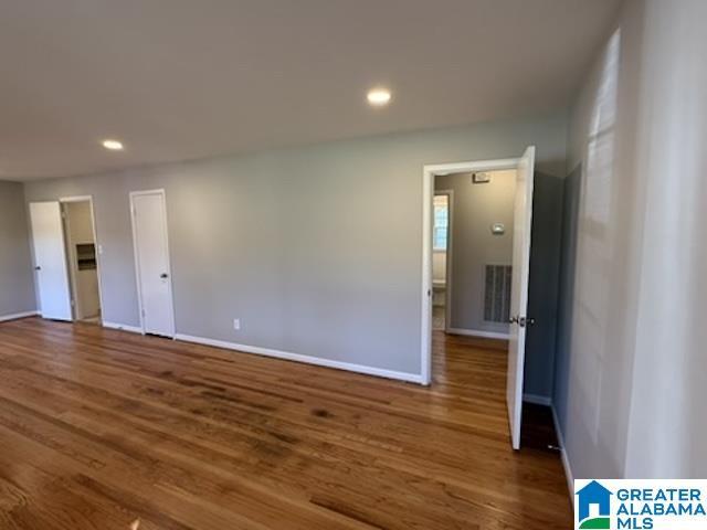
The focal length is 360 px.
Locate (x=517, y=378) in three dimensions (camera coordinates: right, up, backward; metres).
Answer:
(1.08, -0.74, -2.34)

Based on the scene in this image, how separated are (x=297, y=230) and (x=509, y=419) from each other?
2.62m

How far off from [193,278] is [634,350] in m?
4.55

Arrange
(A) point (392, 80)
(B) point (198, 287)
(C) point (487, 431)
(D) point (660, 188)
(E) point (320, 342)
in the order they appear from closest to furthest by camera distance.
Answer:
(D) point (660, 188) → (A) point (392, 80) → (C) point (487, 431) → (E) point (320, 342) → (B) point (198, 287)

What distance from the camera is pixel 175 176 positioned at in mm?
4543

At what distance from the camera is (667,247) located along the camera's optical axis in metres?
1.00

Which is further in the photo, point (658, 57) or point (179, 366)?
point (179, 366)

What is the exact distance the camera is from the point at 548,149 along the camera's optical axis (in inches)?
110

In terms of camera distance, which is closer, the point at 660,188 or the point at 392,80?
the point at 660,188

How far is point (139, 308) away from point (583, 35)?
5.72 m

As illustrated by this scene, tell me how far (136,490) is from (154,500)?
0.16 meters

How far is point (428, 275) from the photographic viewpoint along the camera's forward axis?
10.8 feet

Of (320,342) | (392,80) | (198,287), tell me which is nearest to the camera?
(392,80)

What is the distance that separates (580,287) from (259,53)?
2.18 metres

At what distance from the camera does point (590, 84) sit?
200 centimetres

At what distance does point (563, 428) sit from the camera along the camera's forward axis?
2387mm

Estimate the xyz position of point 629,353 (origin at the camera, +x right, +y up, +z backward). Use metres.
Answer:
(0.98, -0.32, -1.27)

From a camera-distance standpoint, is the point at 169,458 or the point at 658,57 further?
the point at 169,458

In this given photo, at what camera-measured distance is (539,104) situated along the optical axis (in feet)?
8.46

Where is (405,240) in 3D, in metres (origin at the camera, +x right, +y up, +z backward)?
(0.49, 0.23, -3.35)

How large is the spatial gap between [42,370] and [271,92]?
3.97 meters

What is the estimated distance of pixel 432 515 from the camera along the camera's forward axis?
73.1 inches

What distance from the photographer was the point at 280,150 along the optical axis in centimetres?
383
